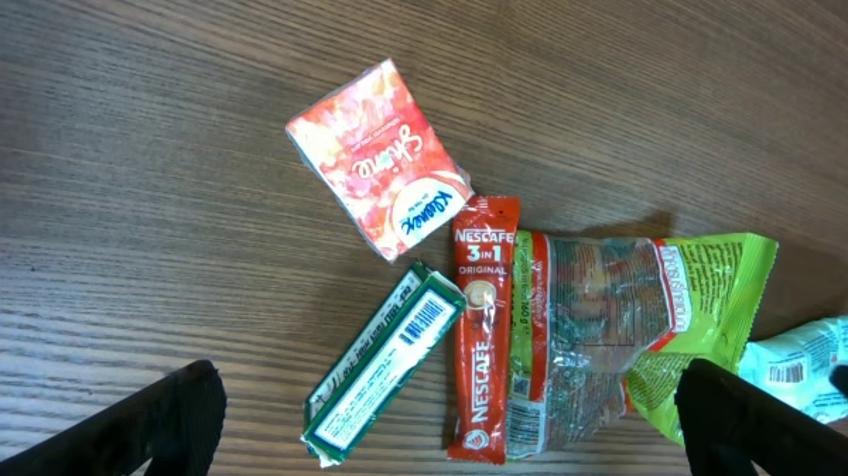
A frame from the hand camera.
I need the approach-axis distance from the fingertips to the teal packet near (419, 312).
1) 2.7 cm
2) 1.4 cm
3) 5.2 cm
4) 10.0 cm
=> 4) 10.0 cm
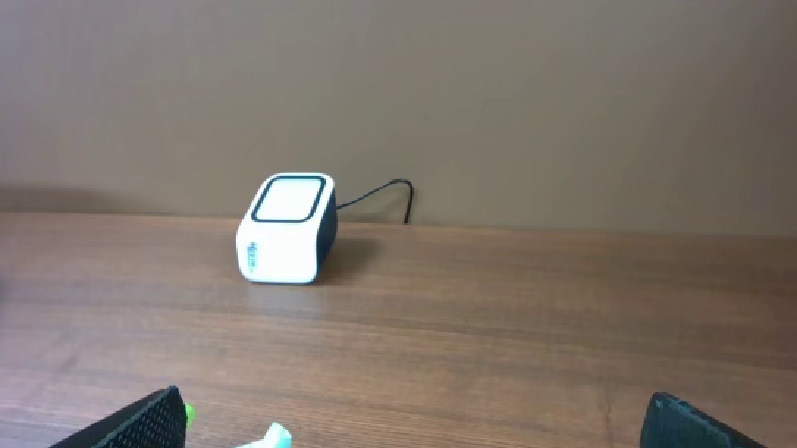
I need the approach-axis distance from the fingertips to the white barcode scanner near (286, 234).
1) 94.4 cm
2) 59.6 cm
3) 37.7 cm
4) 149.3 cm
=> 3) 37.7 cm
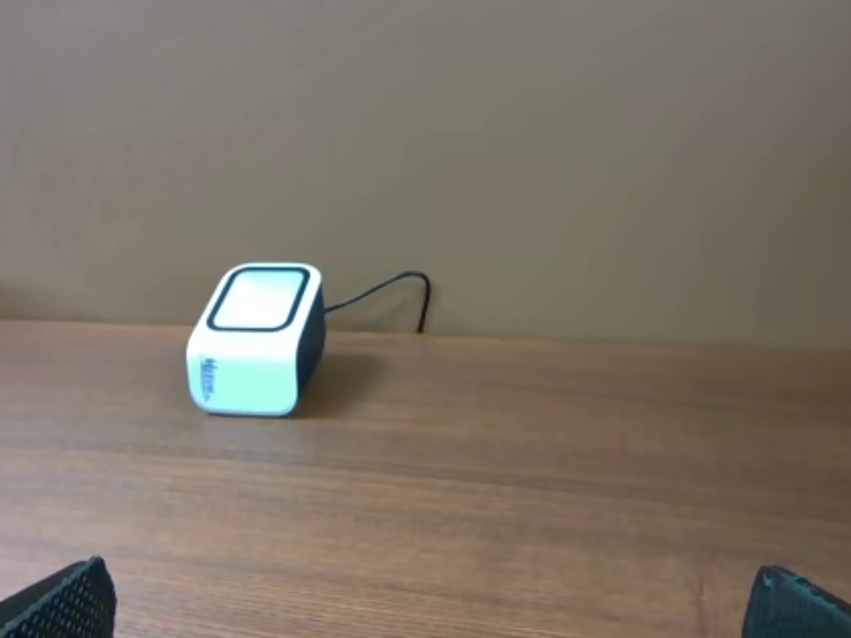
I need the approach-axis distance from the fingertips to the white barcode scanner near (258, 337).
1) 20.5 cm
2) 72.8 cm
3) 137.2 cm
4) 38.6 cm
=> 4) 38.6 cm
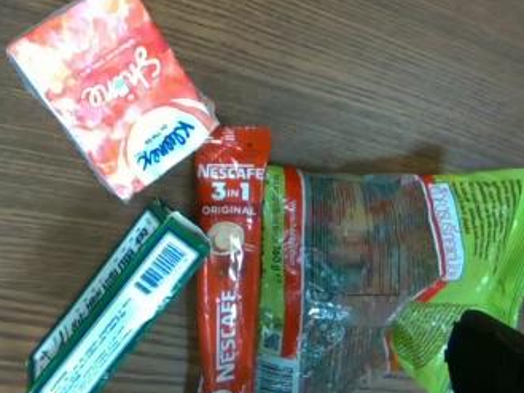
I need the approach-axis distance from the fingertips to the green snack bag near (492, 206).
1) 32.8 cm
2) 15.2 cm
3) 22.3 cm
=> 2) 15.2 cm
